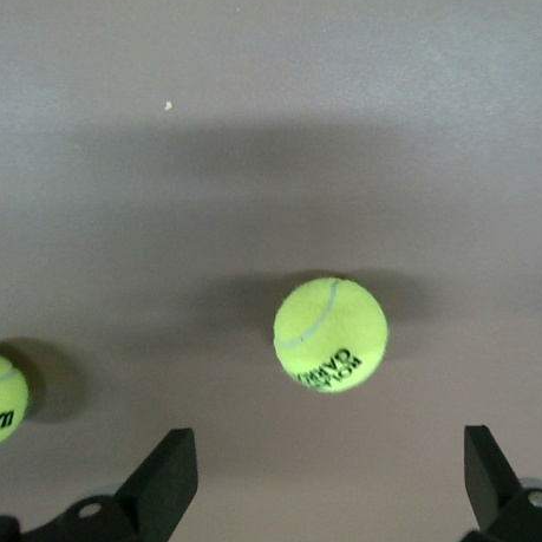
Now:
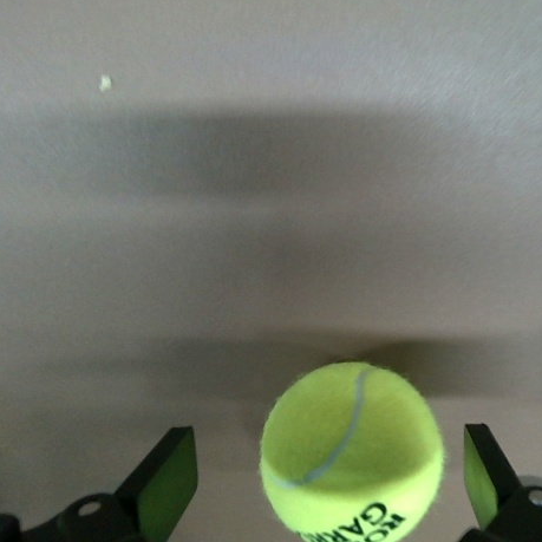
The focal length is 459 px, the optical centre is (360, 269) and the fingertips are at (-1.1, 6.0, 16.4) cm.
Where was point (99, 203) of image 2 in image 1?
[160, 190]
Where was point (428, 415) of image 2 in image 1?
[378, 307]
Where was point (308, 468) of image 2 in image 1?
[302, 332]
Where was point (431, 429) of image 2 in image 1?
[380, 315]
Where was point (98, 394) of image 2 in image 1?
[163, 321]
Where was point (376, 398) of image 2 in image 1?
[343, 295]
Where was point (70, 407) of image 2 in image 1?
[143, 330]
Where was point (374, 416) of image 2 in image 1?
[342, 303]
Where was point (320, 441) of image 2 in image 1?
[310, 317]
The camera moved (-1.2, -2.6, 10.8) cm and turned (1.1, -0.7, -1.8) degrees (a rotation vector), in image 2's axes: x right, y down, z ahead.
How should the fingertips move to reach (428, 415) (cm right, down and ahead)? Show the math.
Same point in image 1: (378, 307)
Lens distortion: small
With the camera's turn undone = (378, 307) rotated by (-1.1, 0.7, 1.8) degrees = (382, 317)
Shift in y = 317 - 415 = -98 px
Pixels from centre = 317 - 269 = 48 px
Depth = (focal length * move down - pixels from centre * move ahead) / shift = (459 * (-2.6) - 48 * 10.8) / (-98) = (-1193.4 - 518.4) / (-98) = -1711.8 / (-98) = 17.5 cm
Right of the camera = (x - centre x) * depth / focal length = (428 - 360) * 17.5 / 459 = 2.6 cm
Down from the camera = (y - centre y) * depth / focal length = (415 - 269) * 17.5 / 459 = 5.6 cm
Offset = (right, down, depth) - fingertips = (2.6, 5.6, 17.5) - (-1.1, 6.0, 16.4) = (3.7, -0.4, 1.1) cm
Would the fingertips close on that exact spot? maybe
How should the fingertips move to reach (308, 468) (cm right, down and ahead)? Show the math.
Same point in image 1: (302, 332)
Lens distortion: small
With the camera's turn undone = (302, 332) rotated by (-1.1, 0.7, 1.8) degrees = (305, 339)
Shift in y = 339 - 468 = -129 px
Pixels from centre = 339 - 269 = 70 px
Depth = (focal length * move down - pixels from centre * move ahead) / shift = (459 * (-2.6) - 70 * 10.8) / (-129) = (-1193.4 - 756) / (-129) = -1949.4 / (-129) = 15.1 cm
Right of the camera = (x - centre x) * depth / focal length = (308 - 360) * 15.1 / 459 = -1.7 cm
Down from the camera = (y - centre y) * depth / focal length = (468 - 269) * 15.1 / 459 = 6.5 cm
Offset = (right, down, depth) - fingertips = (-1.7, 6.5, 15.1) - (-1.1, 6.0, 16.4) = (-0.6, 0.5, -1.3) cm
Would the fingertips close on that exact spot? yes
